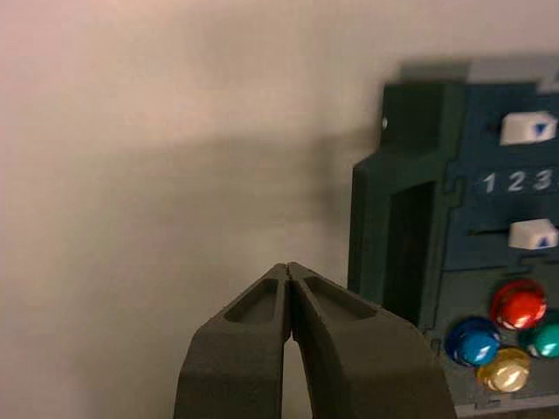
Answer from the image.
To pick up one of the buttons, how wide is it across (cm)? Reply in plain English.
Just about 3.2 centimeters.
